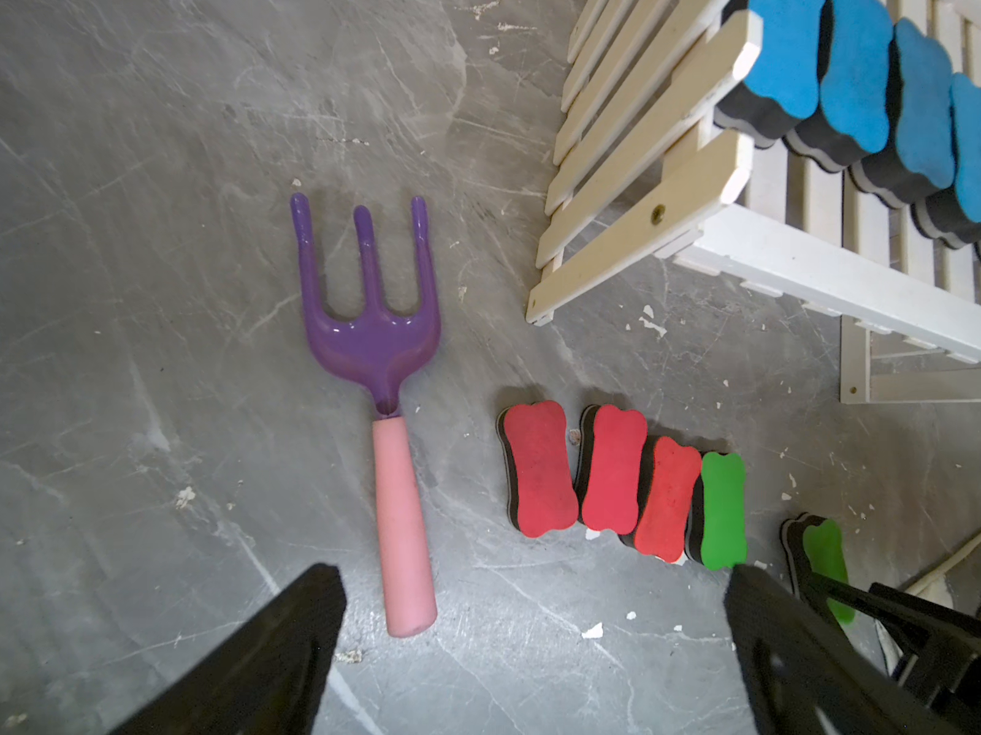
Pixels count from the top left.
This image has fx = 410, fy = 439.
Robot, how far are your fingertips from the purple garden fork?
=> roughly 16.4 centimetres
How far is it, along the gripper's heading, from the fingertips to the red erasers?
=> roughly 12.0 centimetres
